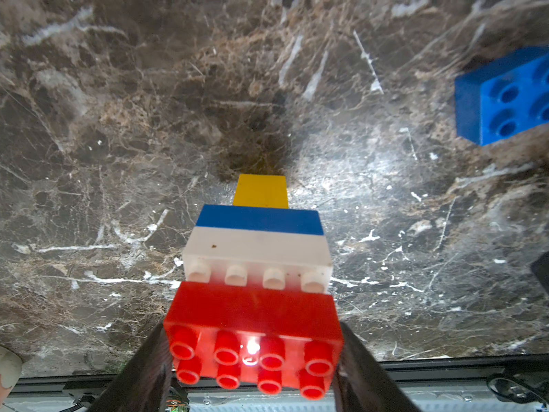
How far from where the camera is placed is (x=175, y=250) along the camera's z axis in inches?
7.72

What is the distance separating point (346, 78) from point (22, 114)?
20.4 centimetres

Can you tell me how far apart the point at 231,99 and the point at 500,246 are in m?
0.225

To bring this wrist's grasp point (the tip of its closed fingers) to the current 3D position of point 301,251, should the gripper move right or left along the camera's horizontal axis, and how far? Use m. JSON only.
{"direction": "right", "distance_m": 0.021}

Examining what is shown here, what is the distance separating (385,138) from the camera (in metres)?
0.150

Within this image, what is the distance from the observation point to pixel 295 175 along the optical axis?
0.161m

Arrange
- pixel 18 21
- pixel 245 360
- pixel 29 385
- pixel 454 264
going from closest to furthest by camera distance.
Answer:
1. pixel 245 360
2. pixel 18 21
3. pixel 454 264
4. pixel 29 385

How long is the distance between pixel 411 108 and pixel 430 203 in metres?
0.068

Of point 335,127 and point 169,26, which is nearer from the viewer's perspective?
point 169,26

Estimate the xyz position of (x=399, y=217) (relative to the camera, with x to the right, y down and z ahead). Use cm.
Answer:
(9.1, 0.8, 18.1)

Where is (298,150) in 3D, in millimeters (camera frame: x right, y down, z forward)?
(14, -34, 152)

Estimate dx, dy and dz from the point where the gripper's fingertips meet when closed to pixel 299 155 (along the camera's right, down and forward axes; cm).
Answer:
(2.6, -8.2, 6.0)

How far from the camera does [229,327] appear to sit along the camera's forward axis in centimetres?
8.0

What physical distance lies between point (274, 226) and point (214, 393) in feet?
1.147

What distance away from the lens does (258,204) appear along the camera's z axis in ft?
0.431

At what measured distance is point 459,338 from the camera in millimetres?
262

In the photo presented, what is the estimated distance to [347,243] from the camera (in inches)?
7.61

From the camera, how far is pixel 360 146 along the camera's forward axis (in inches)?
5.99

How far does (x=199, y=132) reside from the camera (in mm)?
144

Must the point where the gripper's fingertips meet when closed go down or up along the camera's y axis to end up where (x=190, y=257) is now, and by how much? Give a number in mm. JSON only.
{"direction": "up", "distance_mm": 30}

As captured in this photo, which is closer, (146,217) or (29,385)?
(146,217)

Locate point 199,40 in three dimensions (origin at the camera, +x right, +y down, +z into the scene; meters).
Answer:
(-0.040, -0.083, 0.120)

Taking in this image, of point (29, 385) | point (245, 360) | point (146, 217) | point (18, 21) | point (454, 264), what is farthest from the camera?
point (29, 385)

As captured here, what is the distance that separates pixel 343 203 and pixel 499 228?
0.115 metres

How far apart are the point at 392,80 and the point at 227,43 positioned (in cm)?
9.1

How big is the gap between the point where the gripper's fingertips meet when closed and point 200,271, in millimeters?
33

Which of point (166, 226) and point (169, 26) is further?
point (166, 226)
